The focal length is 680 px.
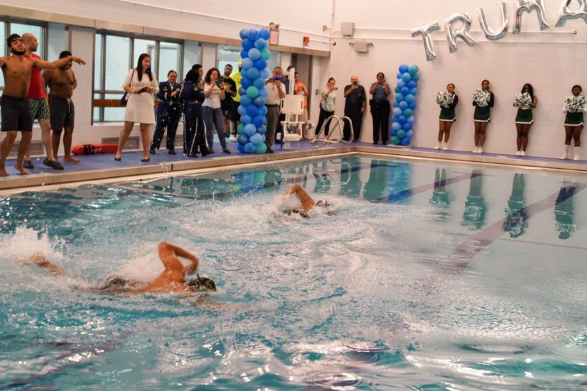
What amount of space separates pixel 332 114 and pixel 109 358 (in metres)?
16.4

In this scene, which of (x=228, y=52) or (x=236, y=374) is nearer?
(x=236, y=374)

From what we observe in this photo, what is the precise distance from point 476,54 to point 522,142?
2.68 m

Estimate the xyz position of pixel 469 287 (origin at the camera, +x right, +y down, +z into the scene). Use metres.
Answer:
(1.41, 0.73, 5.46)

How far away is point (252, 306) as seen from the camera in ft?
15.1

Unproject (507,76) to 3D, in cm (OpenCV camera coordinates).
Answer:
(565, -314, 1816)

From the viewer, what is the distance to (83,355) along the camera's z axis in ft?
12.0

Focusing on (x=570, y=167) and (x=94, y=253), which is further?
(x=570, y=167)

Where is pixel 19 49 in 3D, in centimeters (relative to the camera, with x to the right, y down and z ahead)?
(-343, -183, 856)

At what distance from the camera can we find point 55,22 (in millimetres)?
11396

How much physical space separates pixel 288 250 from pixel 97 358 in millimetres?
2828

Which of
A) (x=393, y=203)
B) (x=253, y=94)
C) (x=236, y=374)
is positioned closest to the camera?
(x=236, y=374)

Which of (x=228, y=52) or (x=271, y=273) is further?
(x=228, y=52)

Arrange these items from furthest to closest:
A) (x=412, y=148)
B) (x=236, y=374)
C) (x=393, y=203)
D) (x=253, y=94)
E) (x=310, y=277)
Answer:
(x=412, y=148) > (x=253, y=94) > (x=393, y=203) > (x=310, y=277) > (x=236, y=374)

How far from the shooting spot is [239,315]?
173 inches

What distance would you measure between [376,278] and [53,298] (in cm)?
249

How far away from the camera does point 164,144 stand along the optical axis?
47.8 ft

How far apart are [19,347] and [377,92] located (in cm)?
1630

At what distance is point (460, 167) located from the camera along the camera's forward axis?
51.1ft

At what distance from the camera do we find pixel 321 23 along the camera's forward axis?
65.5 ft

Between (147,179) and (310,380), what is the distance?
7296mm

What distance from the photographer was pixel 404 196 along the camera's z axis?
1016 cm

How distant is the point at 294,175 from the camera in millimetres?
12000
